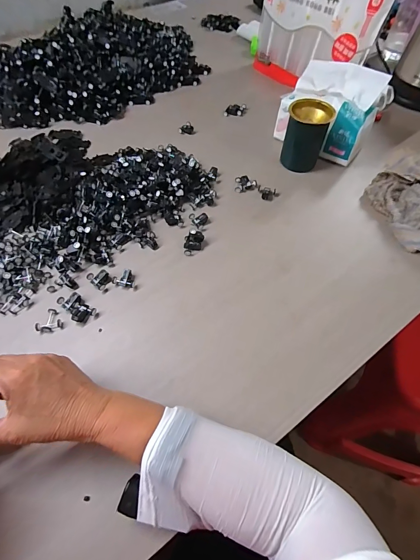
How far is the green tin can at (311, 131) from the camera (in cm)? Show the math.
Endpoints: (318, 99), (289, 170)
Real span ≈ 14.0 cm
Apparent span = √((318 - 289)² + (170 - 99)²) = 77 px
Focal length ≈ 310 px
Depth = focal length × real span / apparent span = 310 × 14.0 / 77 = 56.4 cm
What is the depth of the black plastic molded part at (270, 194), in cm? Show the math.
Endpoints: (258, 191), (279, 195)
Real span ≈ 3.8 cm
Apparent span = √((279 - 258)² + (195 - 191)²) = 21 px
Depth = focal length × real span / apparent span = 310 × 3.8 / 21 = 56.1 cm
